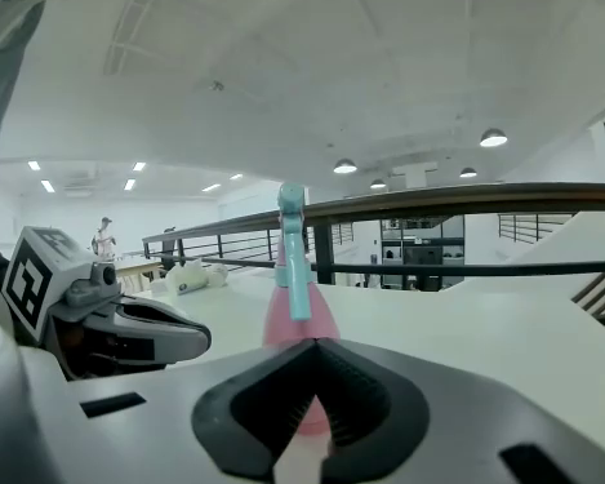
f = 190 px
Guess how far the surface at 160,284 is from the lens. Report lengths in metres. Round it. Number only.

0.63

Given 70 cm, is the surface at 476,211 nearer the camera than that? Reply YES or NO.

YES

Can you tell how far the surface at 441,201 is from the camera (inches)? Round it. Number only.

18

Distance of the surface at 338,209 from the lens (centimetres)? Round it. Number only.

65

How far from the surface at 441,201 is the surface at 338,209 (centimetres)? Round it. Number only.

32

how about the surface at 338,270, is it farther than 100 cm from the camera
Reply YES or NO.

NO

